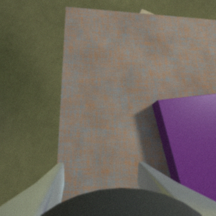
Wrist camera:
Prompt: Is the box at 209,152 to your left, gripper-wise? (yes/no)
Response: no

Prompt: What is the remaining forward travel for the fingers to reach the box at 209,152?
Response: 116 millimeters

